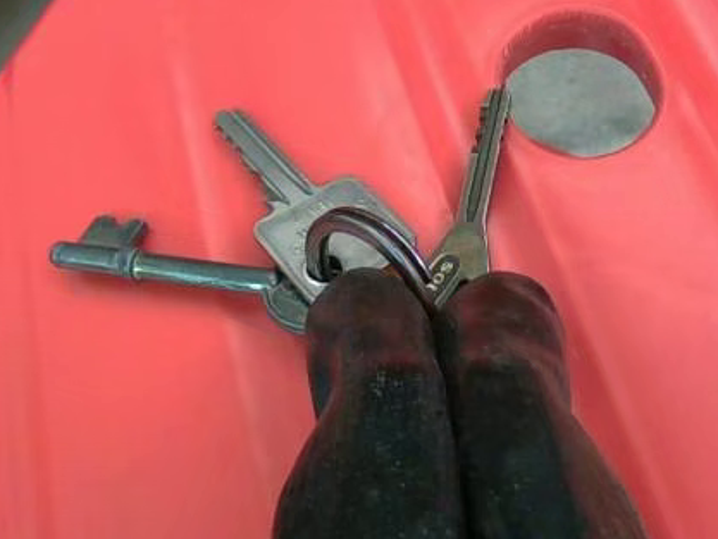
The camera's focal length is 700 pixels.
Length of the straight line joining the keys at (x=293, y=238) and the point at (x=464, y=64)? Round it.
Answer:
About 5 cm apart.
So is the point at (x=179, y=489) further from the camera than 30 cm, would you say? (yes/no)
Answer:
No
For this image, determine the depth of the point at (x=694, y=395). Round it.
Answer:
Its depth is about 10 cm.
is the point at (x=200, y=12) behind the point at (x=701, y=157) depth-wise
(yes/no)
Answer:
Yes
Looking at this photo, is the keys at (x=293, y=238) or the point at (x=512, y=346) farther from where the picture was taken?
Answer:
I think the keys at (x=293, y=238).
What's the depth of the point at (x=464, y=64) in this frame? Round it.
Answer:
It's 13 cm away.
